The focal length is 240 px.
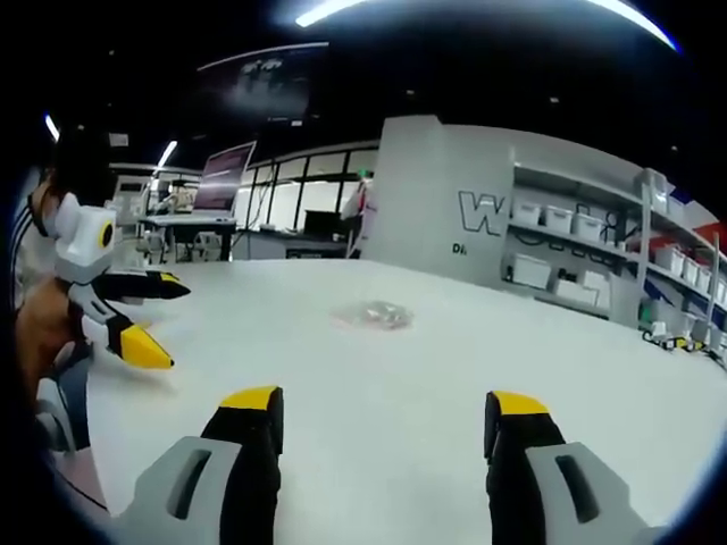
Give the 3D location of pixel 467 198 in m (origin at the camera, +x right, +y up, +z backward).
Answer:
(1.076, 1.003, -2.601)

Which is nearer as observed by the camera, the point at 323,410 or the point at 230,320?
the point at 323,410

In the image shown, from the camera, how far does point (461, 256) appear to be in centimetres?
270.5

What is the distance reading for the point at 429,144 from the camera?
2661 mm

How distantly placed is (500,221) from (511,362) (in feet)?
8.62

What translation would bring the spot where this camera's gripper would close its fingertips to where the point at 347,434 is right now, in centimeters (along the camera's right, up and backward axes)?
(-3.2, -5.1, -1.5)

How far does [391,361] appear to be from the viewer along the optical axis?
0.860 ft

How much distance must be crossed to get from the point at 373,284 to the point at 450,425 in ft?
1.79

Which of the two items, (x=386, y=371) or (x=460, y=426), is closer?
(x=460, y=426)

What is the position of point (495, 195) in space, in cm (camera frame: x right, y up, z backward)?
(139.7, 101.8, -245.4)

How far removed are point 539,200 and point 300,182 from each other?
415.6 cm

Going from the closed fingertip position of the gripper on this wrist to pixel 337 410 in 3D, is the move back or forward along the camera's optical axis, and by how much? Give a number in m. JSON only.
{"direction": "forward", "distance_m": 0.039}

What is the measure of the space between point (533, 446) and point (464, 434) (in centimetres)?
12.4

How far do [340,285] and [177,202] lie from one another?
4940 mm

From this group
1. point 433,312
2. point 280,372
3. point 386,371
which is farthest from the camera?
point 433,312

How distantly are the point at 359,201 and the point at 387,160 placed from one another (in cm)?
73.3

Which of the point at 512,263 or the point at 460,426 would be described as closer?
the point at 460,426

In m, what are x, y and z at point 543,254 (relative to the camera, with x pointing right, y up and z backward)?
(1.891, 0.310, -2.246)

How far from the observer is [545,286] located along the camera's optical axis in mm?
1976

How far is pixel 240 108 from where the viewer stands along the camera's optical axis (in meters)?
0.53

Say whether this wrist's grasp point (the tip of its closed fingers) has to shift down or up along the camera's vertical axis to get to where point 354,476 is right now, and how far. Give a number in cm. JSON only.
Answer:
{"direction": "down", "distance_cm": 5.9}

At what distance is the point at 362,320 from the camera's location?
1.247ft

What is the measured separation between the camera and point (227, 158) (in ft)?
2.02

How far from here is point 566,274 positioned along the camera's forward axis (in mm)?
2113

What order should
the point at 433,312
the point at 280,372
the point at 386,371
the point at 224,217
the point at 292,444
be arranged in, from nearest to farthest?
the point at 292,444, the point at 280,372, the point at 386,371, the point at 433,312, the point at 224,217

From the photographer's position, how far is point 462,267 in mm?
2710

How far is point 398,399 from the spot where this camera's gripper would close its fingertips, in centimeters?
8.3
